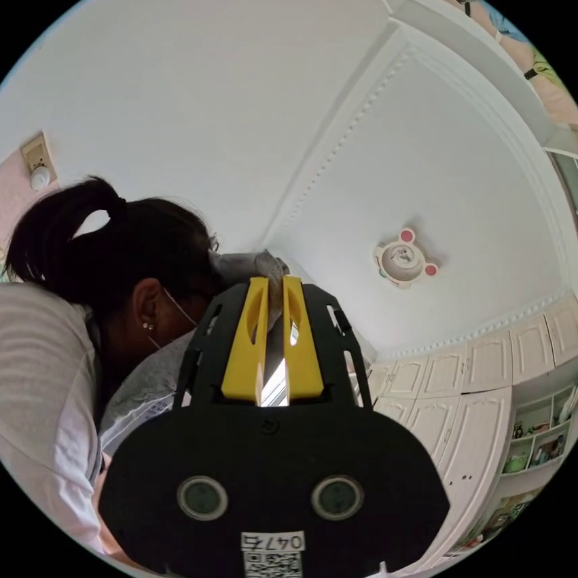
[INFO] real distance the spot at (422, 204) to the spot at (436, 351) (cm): 216
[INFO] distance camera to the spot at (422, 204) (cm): 162
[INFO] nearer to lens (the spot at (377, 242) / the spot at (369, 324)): spot at (377, 242)
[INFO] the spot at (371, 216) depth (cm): 204
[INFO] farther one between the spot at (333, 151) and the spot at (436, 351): spot at (436, 351)
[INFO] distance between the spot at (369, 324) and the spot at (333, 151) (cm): 264
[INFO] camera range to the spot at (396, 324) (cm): 271
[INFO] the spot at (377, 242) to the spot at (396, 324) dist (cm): 139
